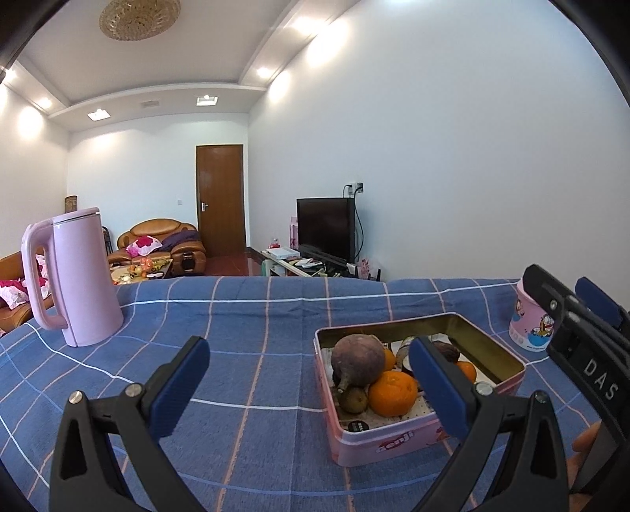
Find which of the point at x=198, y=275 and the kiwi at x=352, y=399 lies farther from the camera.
The point at x=198, y=275
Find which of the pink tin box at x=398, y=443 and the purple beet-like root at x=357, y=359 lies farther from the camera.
The purple beet-like root
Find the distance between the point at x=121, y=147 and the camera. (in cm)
287.5 cm
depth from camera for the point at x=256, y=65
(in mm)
2254 mm
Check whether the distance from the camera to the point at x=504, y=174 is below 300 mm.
No
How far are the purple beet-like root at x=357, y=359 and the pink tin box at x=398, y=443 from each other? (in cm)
8.0 cm
